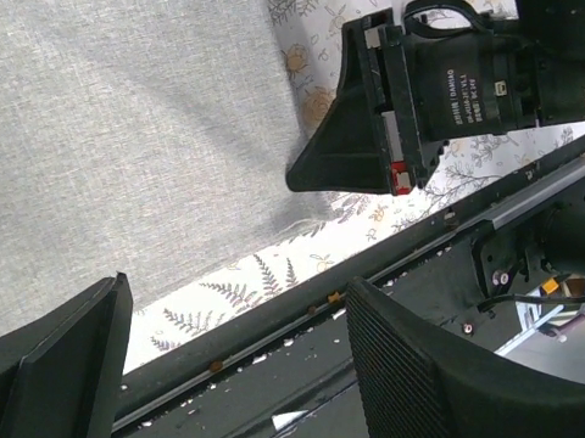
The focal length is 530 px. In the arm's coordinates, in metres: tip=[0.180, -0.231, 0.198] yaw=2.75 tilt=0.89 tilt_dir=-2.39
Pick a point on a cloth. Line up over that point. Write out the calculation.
Cloth: at (40, 60)
Going straight down, the gripper lands at: (98, 223)
Gap right in the picture ≈ -0.030 m
Gap up in the picture ≈ 0.095 m
Picture right, in the arm's axes = (cos(yaw), sin(yaw)) = (cos(2.75), sin(2.75)) = (-0.924, 0.382)
Picture up, in the arm's axes = (-sin(yaw), cos(yaw)) = (-0.382, -0.924)
Move = gap right × picture right + gap up × picture up = -0.030 × (-0.924, 0.382) + 0.095 × (-0.382, -0.924) = (-0.009, -0.099) m
New position = tip + move = (0.180, -0.231) + (-0.009, -0.099) = (0.171, -0.330) m
Length of the move = √((-0.009)² + (-0.099)²) = 0.099 m
Already lined up (within 0.02 m)? 0.099 ≥ 0.02, so no
